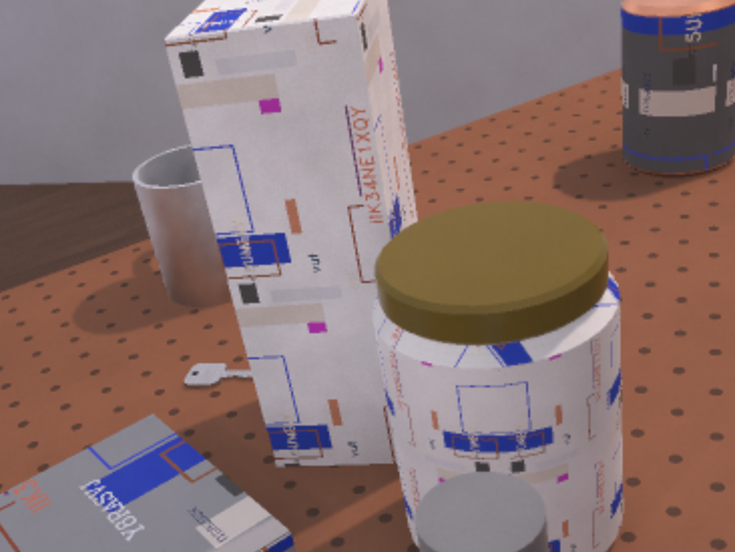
How far is the box at [302, 193] away from the point at [350, 494], in inches? Just the number.
5.4

How far is the jar at [507, 362] away from the can at [681, 75], in inches? Just the number.
14.8

How far is the point at [432, 290] away from the point at [51, 488], in inches? Just the number.
8.8

How far is the point at [545, 404] away from the point at [197, 229], in inches? Just the number.
12.2

How far is the point at [372, 350] away from the point at [637, 442], in inches? Just the number.
4.9

How far is the point at [197, 229] from me, looking through this camera, in inches? Just the number.
22.7

